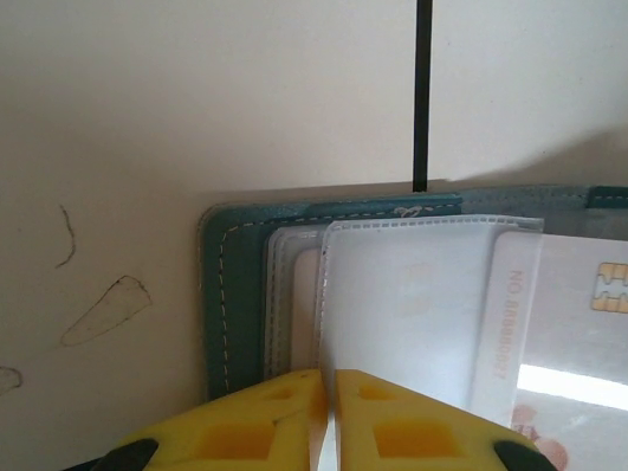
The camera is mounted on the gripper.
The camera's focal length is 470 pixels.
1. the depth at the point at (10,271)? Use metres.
approximately 0.071 m
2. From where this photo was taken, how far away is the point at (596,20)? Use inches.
approximately 4.5 in
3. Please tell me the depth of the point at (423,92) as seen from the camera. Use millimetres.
approximately 97 mm
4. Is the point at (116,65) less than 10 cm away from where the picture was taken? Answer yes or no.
yes
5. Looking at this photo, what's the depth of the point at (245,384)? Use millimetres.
approximately 91 mm
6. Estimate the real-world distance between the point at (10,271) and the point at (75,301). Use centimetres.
approximately 1.0 cm
